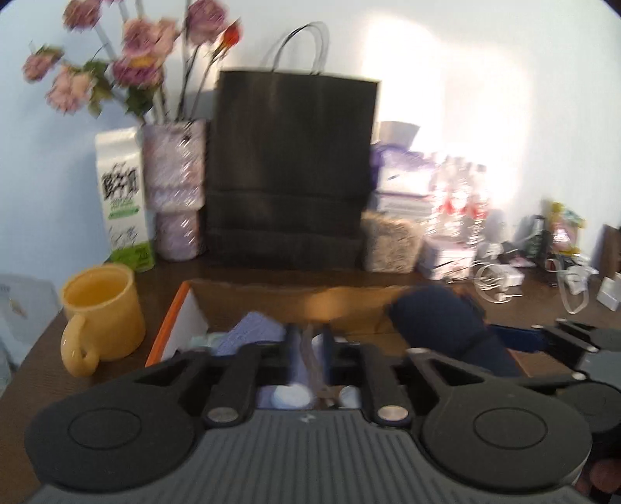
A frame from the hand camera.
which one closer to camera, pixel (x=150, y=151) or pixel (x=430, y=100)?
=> pixel (x=150, y=151)
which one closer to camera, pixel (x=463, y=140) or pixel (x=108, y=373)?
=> pixel (x=108, y=373)
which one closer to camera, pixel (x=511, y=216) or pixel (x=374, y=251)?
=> pixel (x=374, y=251)
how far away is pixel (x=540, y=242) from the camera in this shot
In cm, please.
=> 59.6
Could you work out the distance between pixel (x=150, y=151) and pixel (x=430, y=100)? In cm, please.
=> 52.1
